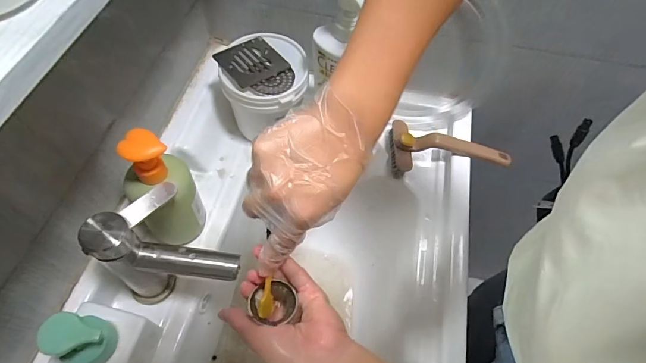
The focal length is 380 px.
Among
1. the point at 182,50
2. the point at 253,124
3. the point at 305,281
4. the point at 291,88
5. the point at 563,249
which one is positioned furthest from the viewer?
the point at 182,50

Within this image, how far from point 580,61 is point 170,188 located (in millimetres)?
579

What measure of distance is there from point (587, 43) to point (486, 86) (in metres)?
0.141

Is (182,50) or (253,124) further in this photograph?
(182,50)

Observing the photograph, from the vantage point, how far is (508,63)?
0.577m

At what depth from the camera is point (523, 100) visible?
61.1cm

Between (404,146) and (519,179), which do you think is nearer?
(404,146)

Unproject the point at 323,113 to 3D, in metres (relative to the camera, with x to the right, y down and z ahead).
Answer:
(0.000, -0.047, 0.261)

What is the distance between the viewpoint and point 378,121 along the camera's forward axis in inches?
10.33

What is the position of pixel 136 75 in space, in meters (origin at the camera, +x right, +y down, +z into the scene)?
(-0.310, -0.175, 0.627)

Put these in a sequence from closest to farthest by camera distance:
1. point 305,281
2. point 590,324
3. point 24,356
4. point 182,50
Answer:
point 590,324 < point 305,281 < point 24,356 < point 182,50

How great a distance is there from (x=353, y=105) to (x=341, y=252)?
41.4cm

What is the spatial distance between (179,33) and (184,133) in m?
0.189

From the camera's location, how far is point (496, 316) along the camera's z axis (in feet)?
1.432

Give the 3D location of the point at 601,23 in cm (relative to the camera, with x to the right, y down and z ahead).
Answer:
(36.8, -20.9, 50.0)

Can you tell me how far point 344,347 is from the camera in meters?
0.294

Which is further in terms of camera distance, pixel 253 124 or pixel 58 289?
pixel 253 124

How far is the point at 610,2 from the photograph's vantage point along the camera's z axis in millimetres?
477

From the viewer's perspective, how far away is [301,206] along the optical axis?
262 mm

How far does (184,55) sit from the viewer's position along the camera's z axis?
637 mm

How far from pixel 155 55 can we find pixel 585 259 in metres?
0.651

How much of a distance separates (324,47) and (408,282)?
1.183ft

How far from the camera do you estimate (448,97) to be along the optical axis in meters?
0.633
